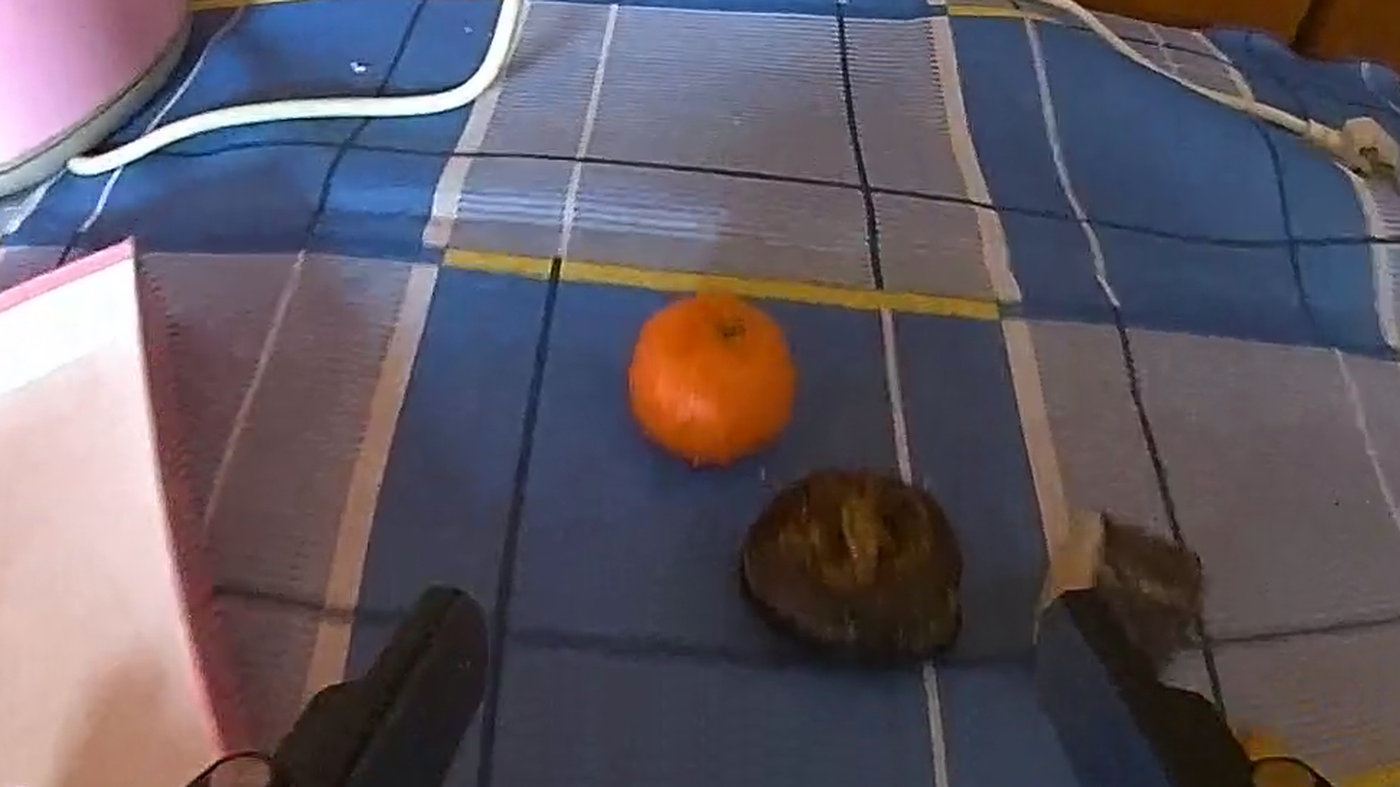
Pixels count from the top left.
(1) 8cm wide hole, the orange seen at (712, 384) pass or not
A. Yes
B. No
Solution: A.
